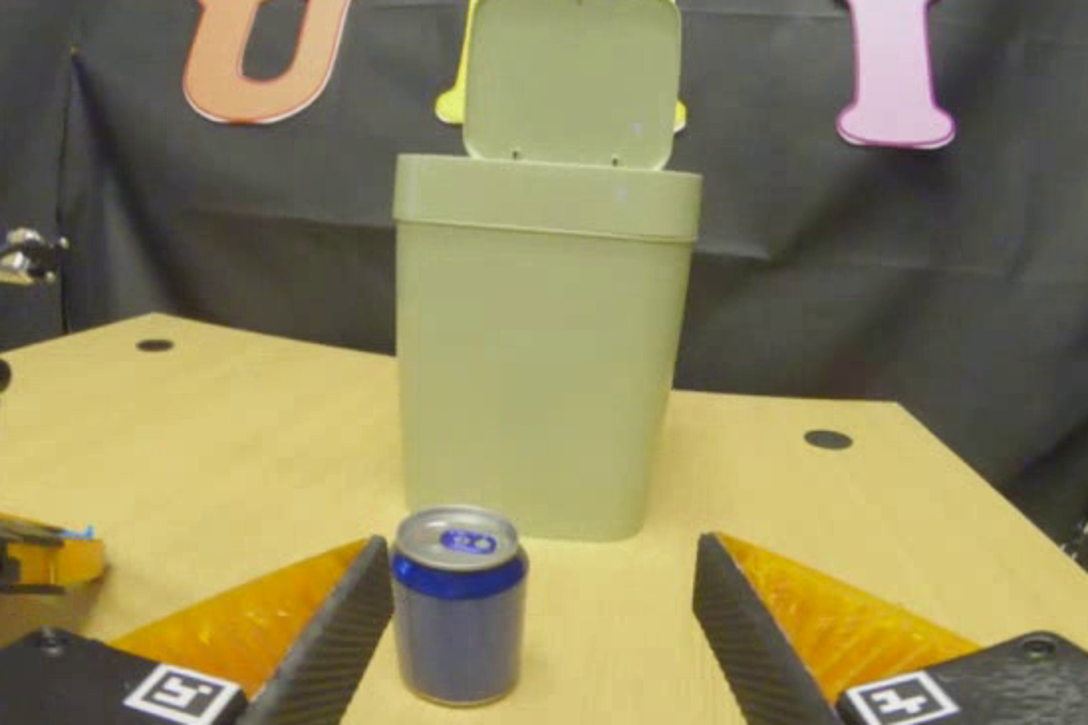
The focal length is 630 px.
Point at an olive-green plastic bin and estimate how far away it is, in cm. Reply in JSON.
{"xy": [552, 217], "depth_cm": 37.6}
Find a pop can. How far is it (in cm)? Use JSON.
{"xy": [455, 555], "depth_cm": 24.2}
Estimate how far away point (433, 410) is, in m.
0.409
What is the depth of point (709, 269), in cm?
80.5
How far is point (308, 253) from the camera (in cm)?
88.0
